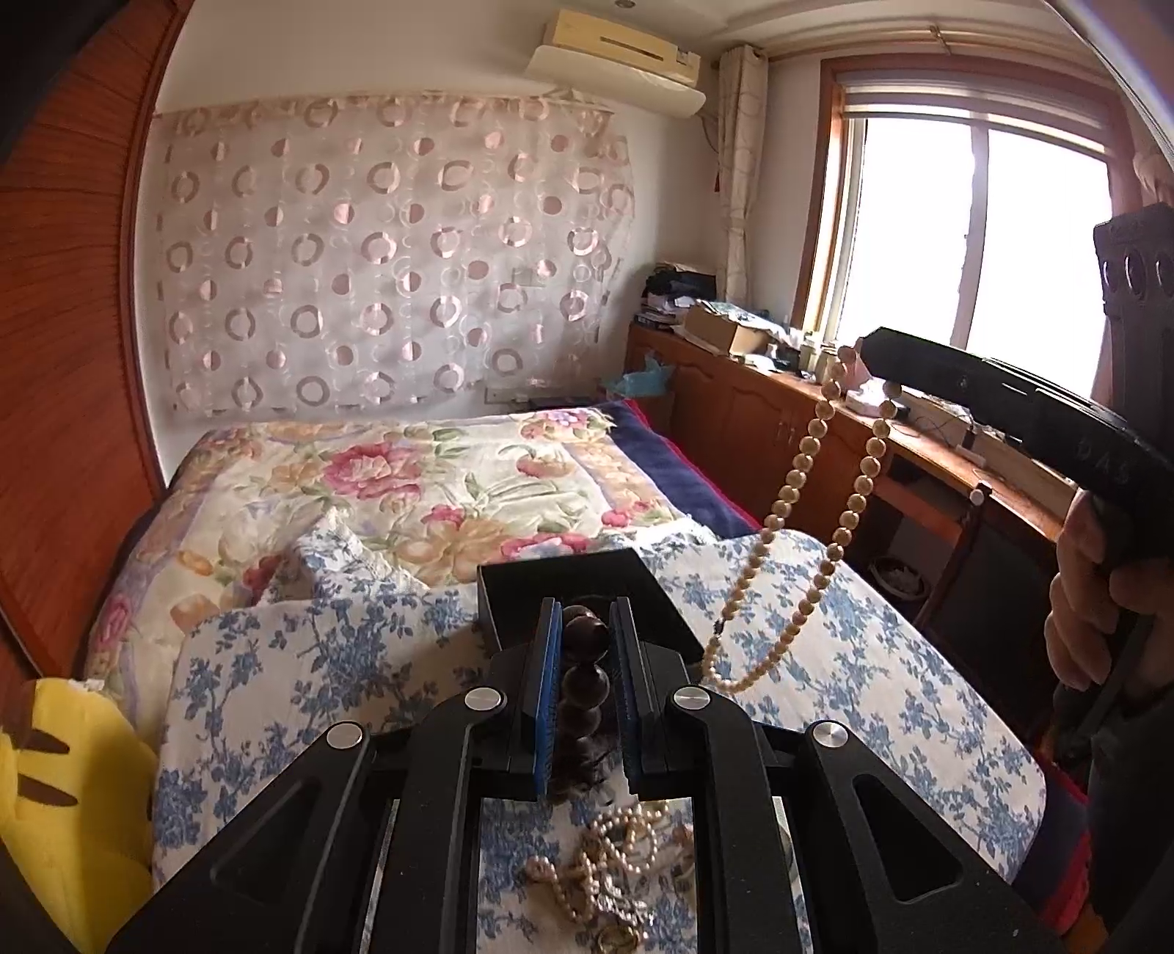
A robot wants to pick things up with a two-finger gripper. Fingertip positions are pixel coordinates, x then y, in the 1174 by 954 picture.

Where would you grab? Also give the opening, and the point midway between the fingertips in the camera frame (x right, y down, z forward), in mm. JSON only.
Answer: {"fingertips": [[718, 559], [783, 582]], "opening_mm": 29, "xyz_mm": [67, 29, 173]}

